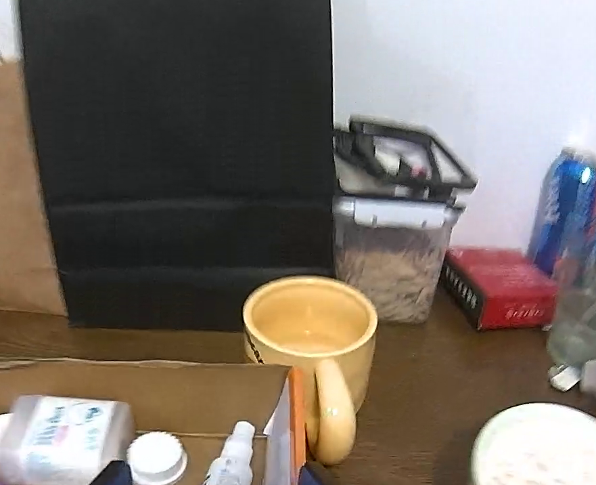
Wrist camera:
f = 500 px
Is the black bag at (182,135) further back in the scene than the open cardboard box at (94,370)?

yes

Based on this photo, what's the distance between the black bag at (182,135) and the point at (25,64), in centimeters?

15.2 centimeters

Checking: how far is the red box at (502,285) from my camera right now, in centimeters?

47.7 centimeters

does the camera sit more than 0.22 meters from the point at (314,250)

yes

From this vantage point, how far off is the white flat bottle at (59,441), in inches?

10.9 inches

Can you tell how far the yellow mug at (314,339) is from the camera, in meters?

0.395 meters

